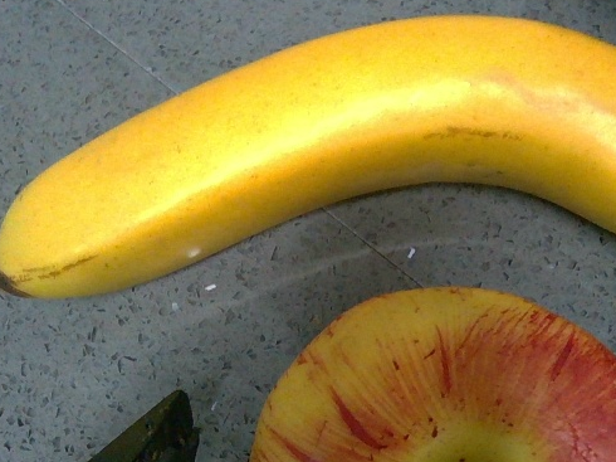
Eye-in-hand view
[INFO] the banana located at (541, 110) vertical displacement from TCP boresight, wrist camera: Up: 0.048m
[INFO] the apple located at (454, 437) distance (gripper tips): 0.035m
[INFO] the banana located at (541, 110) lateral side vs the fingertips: Right
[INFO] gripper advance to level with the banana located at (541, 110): 0.040m
